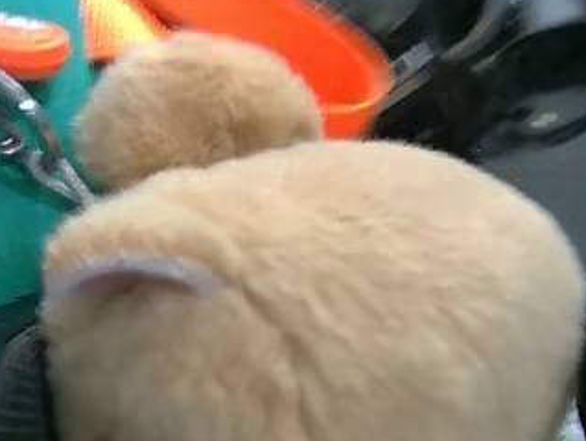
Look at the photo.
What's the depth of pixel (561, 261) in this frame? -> The depth is 0.089 m.
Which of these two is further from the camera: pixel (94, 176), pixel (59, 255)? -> That's pixel (94, 176).
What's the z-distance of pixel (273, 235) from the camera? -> Its depth is about 0.075 m.
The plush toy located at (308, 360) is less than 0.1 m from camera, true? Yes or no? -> yes
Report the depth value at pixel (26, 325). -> Roughly 0.079 m from the viewpoint.
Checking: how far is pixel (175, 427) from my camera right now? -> That's 0.072 m.
